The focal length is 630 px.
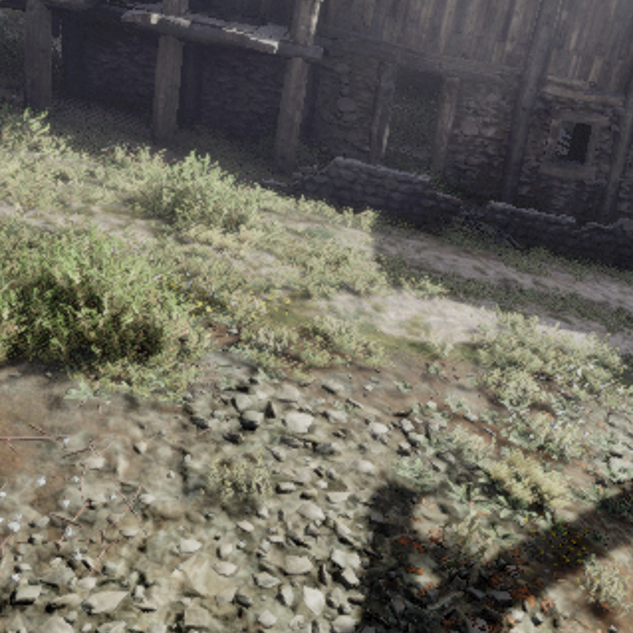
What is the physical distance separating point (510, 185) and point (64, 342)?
11970 mm

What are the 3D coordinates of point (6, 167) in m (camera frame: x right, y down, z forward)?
(-4.14, -1.98, 9.26)

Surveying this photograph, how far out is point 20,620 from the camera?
342 cm

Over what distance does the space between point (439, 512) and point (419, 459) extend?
1.75 ft

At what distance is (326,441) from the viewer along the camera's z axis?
17.1 feet

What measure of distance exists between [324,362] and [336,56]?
9.89m

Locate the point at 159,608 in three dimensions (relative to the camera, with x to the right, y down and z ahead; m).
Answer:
(-0.88, 1.67, 3.61)

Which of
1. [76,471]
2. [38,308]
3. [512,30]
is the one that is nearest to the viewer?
[76,471]

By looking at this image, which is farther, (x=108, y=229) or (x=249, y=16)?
(x=249, y=16)

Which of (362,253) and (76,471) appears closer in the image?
(76,471)

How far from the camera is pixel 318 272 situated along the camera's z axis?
8.39 meters

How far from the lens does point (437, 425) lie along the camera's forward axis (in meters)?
5.77

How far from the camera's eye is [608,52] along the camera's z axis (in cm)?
1377

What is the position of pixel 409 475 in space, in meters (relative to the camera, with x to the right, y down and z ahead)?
(0.78, 1.31, 5.09)

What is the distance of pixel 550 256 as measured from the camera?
36.6 ft

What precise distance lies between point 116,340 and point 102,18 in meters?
8.74

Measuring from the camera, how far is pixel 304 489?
186 inches

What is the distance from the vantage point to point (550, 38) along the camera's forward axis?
44.9 feet

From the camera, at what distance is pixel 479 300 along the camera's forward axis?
8421 mm

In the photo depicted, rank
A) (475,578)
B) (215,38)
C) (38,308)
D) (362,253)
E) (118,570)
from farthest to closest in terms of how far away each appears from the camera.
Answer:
(215,38), (362,253), (38,308), (475,578), (118,570)

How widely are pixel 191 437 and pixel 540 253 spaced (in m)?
8.04

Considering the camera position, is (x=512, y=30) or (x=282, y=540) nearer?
(x=282, y=540)

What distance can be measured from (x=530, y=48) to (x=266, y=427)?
470 inches
